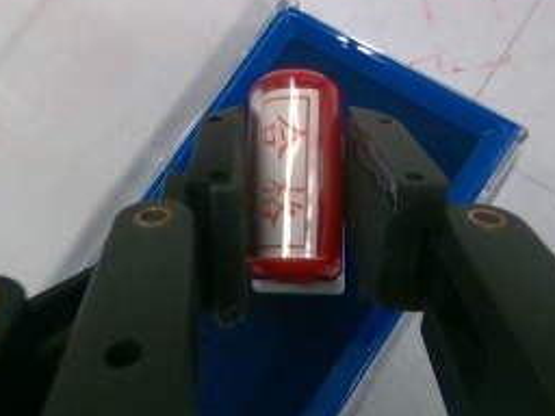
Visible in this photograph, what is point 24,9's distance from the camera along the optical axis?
0.186 metres

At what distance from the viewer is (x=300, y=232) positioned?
0.334ft

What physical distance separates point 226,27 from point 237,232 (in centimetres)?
11.4

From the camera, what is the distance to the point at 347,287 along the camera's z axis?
0.134m

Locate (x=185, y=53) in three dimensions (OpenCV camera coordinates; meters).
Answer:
(-0.034, -0.058, 0.172)

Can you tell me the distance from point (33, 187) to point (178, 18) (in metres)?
0.083

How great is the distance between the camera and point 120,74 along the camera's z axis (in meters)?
0.174

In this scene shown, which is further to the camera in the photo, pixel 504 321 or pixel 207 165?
pixel 207 165

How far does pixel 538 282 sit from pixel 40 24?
0.642 feet

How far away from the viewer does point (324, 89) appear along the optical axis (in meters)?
0.108

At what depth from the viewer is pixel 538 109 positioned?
15.2 centimetres

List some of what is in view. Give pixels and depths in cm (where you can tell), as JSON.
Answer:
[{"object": "blue ink-pad case", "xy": [441, 139], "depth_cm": 13.9}, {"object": "red stamp", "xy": [295, 176], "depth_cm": 10.3}, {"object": "clear plastic lid", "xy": [22, 74]}]

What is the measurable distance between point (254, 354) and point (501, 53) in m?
0.126

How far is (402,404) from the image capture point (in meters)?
0.140

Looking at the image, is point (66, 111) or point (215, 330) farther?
point (66, 111)

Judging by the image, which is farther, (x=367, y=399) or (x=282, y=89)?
(x=367, y=399)

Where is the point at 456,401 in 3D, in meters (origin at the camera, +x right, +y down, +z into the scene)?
(0.027, 0.030, 0.074)

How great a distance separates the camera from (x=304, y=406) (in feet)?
0.424
